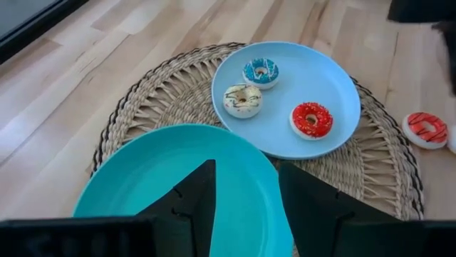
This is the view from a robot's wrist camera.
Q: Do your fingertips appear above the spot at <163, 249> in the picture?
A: yep
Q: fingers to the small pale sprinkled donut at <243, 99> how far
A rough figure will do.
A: roughly 20 cm
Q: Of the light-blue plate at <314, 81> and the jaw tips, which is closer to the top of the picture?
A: the light-blue plate at <314, 81>
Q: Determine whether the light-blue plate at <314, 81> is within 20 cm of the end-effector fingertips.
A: nope
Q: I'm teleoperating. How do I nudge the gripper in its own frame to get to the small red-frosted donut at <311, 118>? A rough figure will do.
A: 9 cm to the right, 3 cm down, 18 cm forward
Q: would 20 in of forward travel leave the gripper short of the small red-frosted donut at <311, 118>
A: nope
